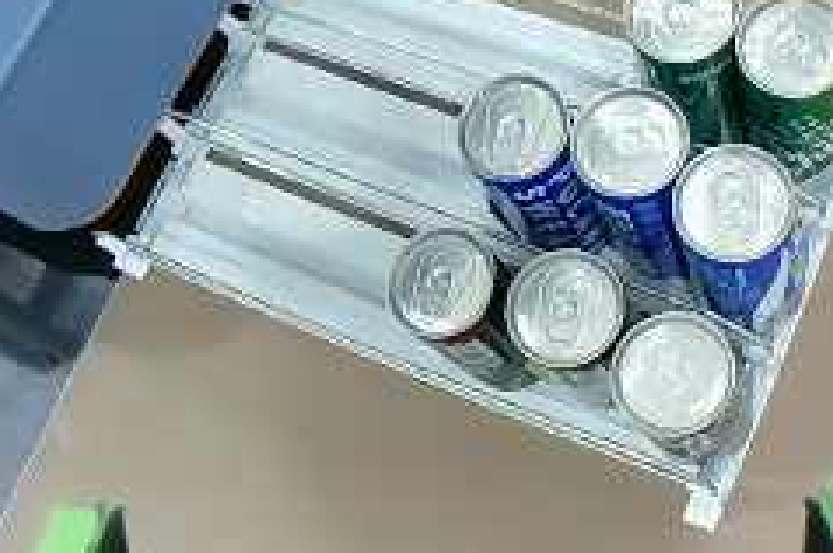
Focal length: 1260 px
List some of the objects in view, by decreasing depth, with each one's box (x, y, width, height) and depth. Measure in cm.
- blue soda can: [458, 74, 151, 178], 55.3 cm
- blue soda can: [574, 88, 116, 192], 53.5 cm
- blue soda can: [676, 144, 122, 192], 51.2 cm

